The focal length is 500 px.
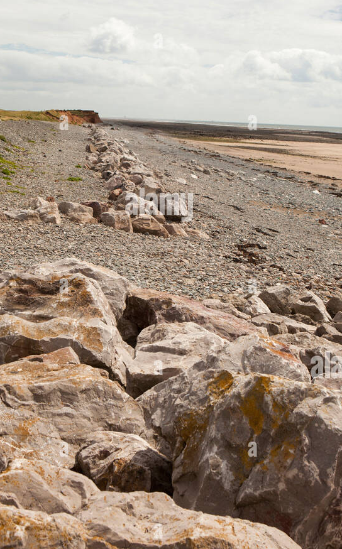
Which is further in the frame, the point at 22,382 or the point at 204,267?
the point at 204,267

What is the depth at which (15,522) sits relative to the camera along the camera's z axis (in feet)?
14.4

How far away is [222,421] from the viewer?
19.5 feet

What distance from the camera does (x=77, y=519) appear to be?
4.71 meters

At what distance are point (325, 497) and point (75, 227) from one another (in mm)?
17137

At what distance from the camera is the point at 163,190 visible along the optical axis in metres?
32.6

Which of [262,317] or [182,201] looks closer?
[262,317]

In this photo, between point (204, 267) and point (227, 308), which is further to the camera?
point (204, 267)

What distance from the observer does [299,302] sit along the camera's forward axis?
1528cm

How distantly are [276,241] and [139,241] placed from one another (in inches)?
318

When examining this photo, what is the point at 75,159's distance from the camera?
47.9m

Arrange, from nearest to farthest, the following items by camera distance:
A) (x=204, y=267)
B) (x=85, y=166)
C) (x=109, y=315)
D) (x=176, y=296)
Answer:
(x=109, y=315) → (x=176, y=296) → (x=204, y=267) → (x=85, y=166)

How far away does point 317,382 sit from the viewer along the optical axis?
9017 mm

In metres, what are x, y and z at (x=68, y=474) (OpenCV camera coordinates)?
(-1.08, 2.10, 5.48)

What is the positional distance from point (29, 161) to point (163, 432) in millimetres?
40028

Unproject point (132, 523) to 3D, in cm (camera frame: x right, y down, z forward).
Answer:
(-35, 224, 475)

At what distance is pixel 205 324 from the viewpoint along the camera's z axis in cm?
1124

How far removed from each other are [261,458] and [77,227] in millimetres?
16771

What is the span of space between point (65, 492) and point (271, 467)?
2.14 metres

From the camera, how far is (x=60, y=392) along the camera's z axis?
6.96 meters

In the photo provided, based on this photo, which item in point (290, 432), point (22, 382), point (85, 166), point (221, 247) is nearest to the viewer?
point (290, 432)

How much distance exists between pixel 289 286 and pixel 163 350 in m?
10.2

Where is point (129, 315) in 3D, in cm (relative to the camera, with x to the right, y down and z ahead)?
(-97, 94, 1177)
